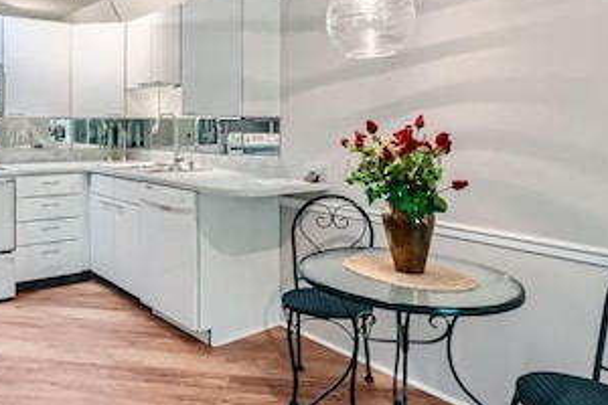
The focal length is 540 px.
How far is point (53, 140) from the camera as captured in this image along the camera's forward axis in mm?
4648

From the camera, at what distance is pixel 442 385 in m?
2.80

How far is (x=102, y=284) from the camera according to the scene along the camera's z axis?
13.4 ft

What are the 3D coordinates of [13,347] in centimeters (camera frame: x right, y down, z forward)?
(-163, 81, 291)

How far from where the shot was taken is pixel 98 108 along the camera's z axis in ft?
14.4

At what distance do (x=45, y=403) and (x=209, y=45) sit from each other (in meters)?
2.21

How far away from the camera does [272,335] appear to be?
3.40 m

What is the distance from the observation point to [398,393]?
264 centimetres

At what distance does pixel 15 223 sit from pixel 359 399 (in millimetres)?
2539

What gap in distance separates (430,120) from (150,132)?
8.98 feet

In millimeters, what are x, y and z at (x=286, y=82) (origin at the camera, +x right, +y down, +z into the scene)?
(-119, -739, 3250)

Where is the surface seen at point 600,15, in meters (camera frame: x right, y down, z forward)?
(1.03, -0.69, 2.10)

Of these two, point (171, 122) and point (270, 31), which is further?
point (171, 122)

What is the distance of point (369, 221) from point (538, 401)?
1.22 m

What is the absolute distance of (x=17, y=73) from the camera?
4.03 meters

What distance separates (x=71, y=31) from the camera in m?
4.32

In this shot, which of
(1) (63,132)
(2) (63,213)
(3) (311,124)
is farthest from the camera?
(1) (63,132)

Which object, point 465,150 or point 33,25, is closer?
point 465,150

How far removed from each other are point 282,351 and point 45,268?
1.93 meters

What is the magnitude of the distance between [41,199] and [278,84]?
1.98m

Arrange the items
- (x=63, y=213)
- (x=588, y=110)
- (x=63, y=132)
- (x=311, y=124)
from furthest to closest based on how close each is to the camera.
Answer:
(x=63, y=132)
(x=63, y=213)
(x=311, y=124)
(x=588, y=110)

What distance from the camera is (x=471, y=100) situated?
8.12 ft

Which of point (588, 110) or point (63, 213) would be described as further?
point (63, 213)
